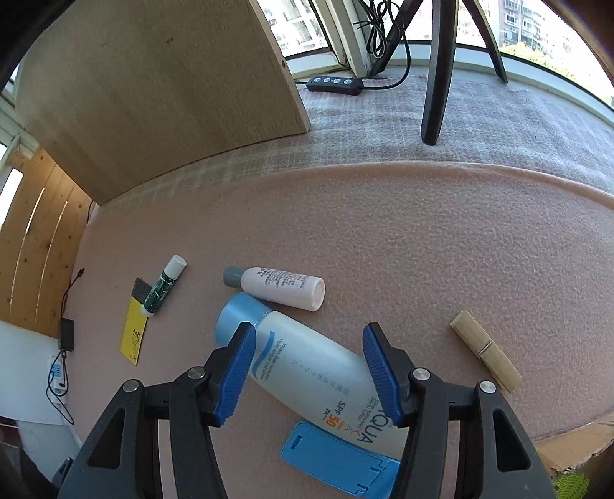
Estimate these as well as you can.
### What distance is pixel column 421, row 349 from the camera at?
0.119 metres

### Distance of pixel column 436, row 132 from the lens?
0.149 metres

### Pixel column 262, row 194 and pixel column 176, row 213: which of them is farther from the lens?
pixel column 176, row 213

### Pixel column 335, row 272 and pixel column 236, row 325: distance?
0.070 metres

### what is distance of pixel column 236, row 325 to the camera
0.131 metres

